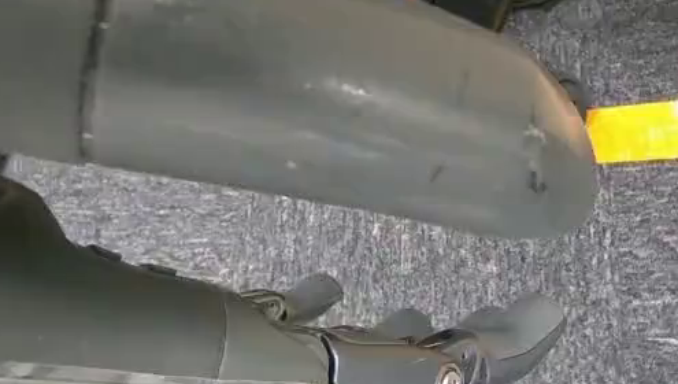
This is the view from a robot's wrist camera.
### What depth does the camera see point x=126, y=213 at? [mm] Number only.
979

### Is the separation between point x=225, y=261 and the camera under 400 mm?
no

### Tell me the distance between point x=225, y=261 and point x=73, y=202. [mm] Number only.
355

### I need to know: is point x=482, y=292 over 390 mm from the camera?
yes

### How far from the camera would you say point x=649, y=152 is? [mm] Number only.
588

### Now find how far point x=126, y=213 is from point x=606, y=264. [mm] Number only.
722

### Point x=436, y=310 and point x=73, y=202: which of them is farther from the lens?
point x=73, y=202

